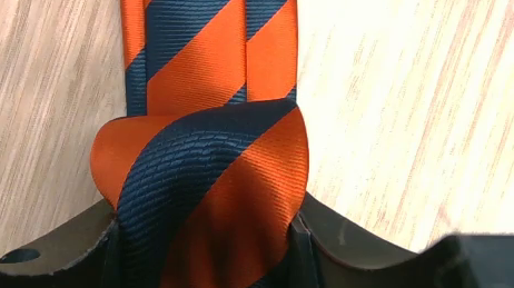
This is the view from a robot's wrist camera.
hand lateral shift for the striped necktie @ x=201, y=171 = left 0.001 m
